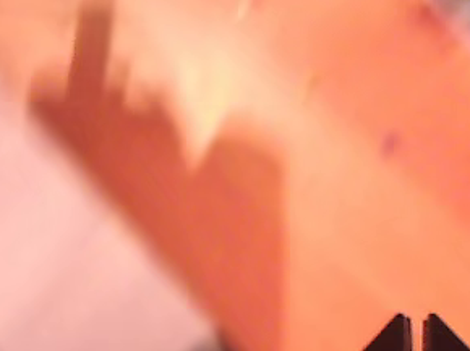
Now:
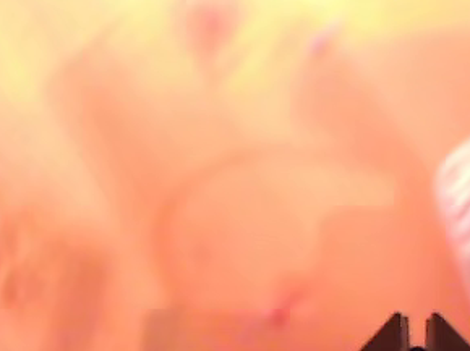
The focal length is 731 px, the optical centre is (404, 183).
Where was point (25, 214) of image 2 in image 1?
[90, 10]
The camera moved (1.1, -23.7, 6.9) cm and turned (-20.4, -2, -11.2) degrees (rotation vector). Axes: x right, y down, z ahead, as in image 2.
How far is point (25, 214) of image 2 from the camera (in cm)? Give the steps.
Match in image 1: (90, 10)
Lens distortion: small
Corrected for the turn = (90, 10) rotated by (20.4, 2, 11.2) degrees = (139, -369)
Disparity in y = -369 - 214 = -583 px
Pixels from centre = -369 - 183 = -552 px
Depth = (focal length · move down - pixels from centre · move ahead) / disparity = (731 · (-23.7) - (-552) · 6.9) / (-583) = (-17324.7 - (-3808.8)) / (-583) = -13515.9 / (-583) = 23.2 cm
